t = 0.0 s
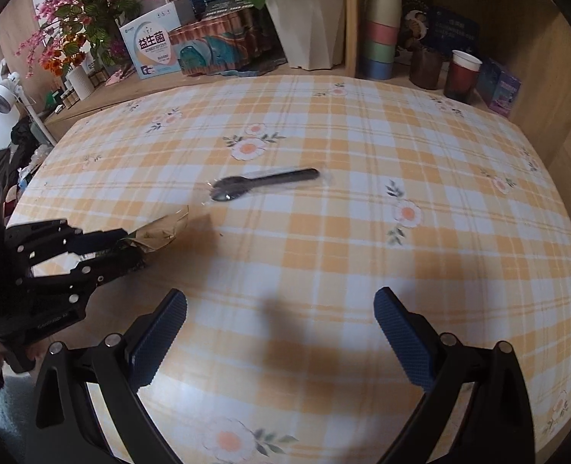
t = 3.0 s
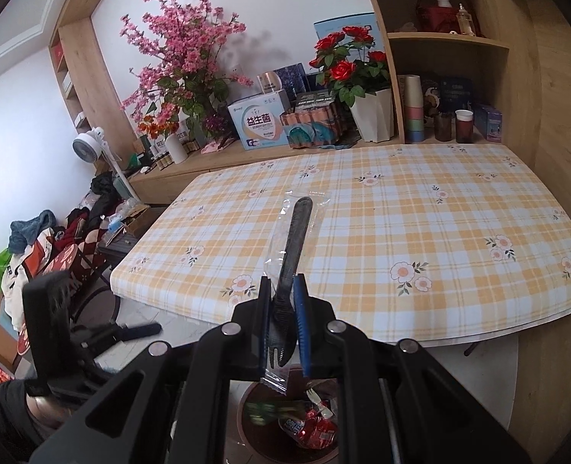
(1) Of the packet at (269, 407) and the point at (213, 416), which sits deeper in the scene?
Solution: The packet at (269, 407).
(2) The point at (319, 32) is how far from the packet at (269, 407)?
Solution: 133.4cm.
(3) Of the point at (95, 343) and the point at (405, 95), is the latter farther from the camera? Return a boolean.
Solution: True
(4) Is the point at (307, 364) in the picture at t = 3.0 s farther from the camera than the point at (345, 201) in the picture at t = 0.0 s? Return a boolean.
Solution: False
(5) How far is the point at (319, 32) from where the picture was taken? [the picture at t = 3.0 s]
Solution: 71.5cm.
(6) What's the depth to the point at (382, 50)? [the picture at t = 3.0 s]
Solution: 65.6cm.
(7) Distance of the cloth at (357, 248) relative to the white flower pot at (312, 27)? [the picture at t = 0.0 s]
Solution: 42.3cm.
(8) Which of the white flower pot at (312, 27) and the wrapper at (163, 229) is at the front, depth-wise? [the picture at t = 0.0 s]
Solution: The wrapper.
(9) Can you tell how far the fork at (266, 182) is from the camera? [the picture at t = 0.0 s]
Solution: 21.8cm.
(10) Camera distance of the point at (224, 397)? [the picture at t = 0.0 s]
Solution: 12.9cm.
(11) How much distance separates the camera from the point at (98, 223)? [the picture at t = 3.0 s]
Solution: 147.6cm.
